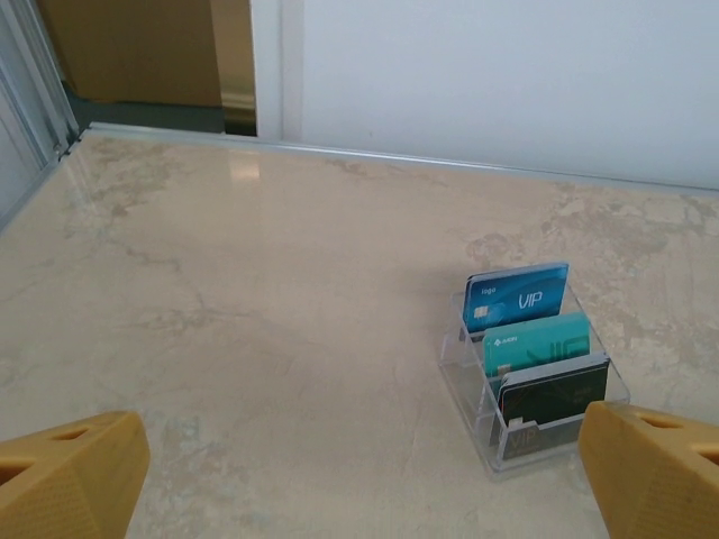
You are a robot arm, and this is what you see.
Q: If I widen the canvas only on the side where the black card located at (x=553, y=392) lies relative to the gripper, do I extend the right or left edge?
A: right
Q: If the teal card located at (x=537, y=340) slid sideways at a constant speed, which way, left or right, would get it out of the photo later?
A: left
